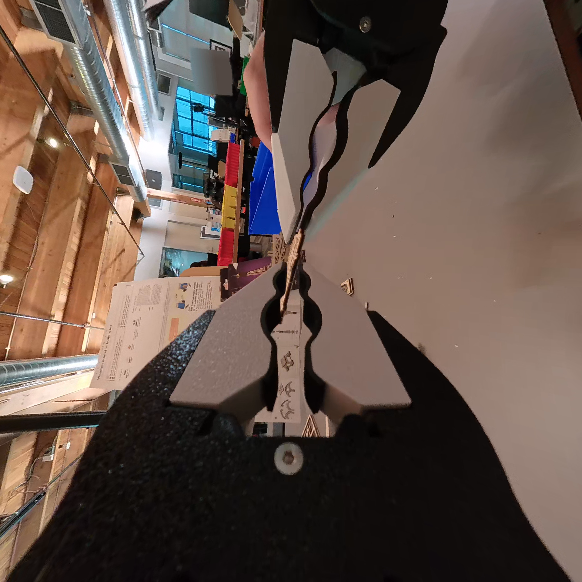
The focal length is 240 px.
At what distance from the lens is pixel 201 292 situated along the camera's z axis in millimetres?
634

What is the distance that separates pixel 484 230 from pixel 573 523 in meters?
0.190

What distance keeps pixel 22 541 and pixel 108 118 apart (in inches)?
267.97

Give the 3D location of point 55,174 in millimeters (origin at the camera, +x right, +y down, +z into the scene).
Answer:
(-3828, -1895, 3961)

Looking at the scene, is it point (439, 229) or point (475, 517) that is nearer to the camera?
point (475, 517)

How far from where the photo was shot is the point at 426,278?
0.248m

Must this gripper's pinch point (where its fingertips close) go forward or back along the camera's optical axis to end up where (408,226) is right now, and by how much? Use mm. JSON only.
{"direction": "forward", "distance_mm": 122}

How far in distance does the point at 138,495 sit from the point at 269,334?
5.2 cm

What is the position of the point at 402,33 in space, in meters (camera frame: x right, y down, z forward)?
(0.055, -0.127, 0.120)

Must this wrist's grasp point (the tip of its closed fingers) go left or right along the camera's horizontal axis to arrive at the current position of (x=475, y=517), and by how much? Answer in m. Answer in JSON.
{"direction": "right", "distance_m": 0.032}

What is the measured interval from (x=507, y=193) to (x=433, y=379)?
0.636ft

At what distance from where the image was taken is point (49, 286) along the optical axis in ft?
12.034

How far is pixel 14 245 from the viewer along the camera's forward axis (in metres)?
3.324

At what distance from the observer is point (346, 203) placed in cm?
41.3

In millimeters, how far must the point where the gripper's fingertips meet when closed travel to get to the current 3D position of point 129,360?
661

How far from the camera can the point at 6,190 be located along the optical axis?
2699 mm

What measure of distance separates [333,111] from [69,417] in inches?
42.89

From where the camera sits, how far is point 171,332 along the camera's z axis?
618 mm

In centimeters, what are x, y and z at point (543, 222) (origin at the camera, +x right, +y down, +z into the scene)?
(16.8, -4.6, 16.2)

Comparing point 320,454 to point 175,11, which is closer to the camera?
point 320,454

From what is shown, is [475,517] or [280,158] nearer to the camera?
[475,517]

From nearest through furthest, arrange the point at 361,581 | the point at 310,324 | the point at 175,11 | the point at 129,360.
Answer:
the point at 361,581 < the point at 310,324 < the point at 129,360 < the point at 175,11

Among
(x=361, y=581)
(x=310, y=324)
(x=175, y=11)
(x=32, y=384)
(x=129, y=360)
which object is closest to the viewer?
(x=361, y=581)

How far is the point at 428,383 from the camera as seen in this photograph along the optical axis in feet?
0.227

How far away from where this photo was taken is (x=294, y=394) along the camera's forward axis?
1.699 ft

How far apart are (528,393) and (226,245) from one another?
2.034 metres

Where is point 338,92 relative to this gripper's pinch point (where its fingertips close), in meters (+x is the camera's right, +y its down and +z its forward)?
(0.030, -0.111, 0.002)
